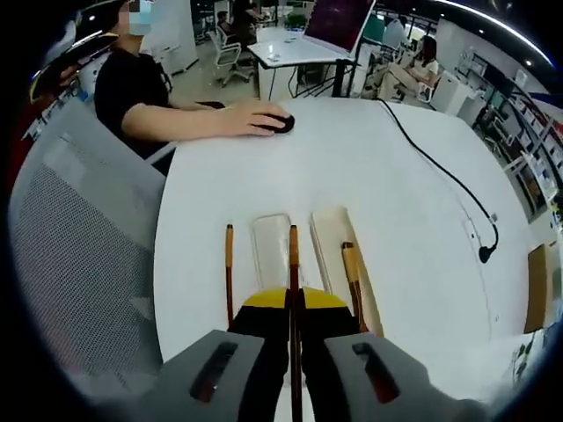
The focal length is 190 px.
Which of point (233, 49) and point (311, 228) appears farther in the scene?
point (233, 49)

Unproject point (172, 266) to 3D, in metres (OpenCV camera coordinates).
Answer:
(-0.172, 0.091, 0.221)

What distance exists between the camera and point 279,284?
21.8 cm

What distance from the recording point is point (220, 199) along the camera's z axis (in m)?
0.28

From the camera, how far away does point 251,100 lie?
13.65 inches

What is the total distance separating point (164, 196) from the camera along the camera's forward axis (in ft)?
0.93

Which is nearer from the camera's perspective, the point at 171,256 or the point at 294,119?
the point at 171,256

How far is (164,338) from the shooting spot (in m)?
0.16

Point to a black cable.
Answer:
(442, 170)

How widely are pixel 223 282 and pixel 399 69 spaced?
2398 mm

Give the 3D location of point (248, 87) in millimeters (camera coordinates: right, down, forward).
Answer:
(-582, -1607, 2134)

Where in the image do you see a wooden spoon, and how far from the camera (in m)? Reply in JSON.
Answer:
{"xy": [352, 277], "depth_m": 0.214}

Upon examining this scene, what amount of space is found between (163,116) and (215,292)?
385 mm

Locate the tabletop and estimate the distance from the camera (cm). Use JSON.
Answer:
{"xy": [369, 158], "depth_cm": 33.8}

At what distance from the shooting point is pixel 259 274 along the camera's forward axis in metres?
0.22

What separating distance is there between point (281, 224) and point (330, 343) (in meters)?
0.21

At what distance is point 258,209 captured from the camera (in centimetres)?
27.4

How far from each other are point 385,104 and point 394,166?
273mm

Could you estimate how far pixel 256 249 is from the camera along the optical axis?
0.24 m

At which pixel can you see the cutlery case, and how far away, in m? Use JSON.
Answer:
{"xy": [334, 238], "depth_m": 0.247}
